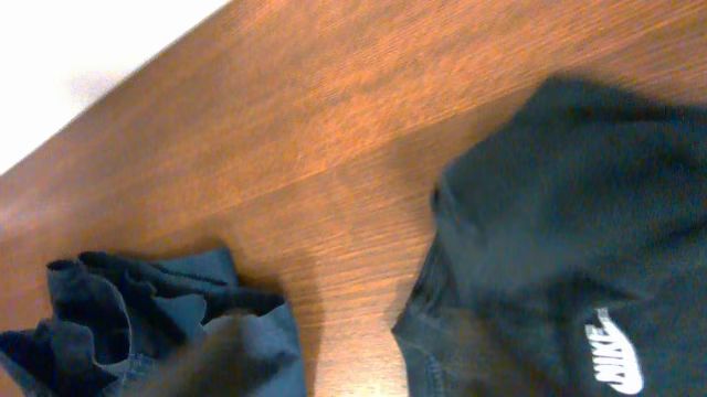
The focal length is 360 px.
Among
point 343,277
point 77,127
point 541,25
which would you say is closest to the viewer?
point 541,25

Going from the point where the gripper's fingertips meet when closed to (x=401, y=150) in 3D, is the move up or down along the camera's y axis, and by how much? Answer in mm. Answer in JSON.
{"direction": "up", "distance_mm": 64}

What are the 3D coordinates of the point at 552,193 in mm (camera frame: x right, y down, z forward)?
(101, -3, 181)

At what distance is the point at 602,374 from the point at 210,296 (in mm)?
257

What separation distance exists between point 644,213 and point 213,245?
0.286m

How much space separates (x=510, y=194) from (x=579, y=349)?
3.47 inches

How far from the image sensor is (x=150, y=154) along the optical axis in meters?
0.322

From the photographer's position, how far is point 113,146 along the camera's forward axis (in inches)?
13.54

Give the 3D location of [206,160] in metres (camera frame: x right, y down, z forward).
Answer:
(-0.122, -0.032, 0.293)

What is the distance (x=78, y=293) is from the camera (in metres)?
0.320

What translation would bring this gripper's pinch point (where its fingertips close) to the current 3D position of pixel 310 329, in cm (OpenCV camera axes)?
(-3.1, 6.1, 16.7)

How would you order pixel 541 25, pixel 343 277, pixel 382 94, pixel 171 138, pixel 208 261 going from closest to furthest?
pixel 541 25
pixel 382 94
pixel 343 277
pixel 208 261
pixel 171 138

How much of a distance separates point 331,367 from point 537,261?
0.159m

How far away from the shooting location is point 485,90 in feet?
0.654

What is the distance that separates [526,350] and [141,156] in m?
0.341

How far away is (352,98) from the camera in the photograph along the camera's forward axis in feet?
0.766

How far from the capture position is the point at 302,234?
0.848 ft

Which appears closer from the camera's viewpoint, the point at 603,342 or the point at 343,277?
the point at 603,342

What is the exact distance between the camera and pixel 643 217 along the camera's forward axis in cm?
16.6

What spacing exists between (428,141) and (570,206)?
8.3cm

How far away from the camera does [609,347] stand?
0.590 feet

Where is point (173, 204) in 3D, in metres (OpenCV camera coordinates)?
(-0.158, 0.005, 0.313)

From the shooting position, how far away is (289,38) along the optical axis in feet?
0.820

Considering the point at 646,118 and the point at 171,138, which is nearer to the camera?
the point at 646,118

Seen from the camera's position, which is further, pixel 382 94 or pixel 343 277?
pixel 343 277

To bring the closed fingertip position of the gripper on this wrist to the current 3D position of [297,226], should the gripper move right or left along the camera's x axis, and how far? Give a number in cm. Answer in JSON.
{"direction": "left", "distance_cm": 4.0}

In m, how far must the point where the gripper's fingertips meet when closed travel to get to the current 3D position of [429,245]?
0.133
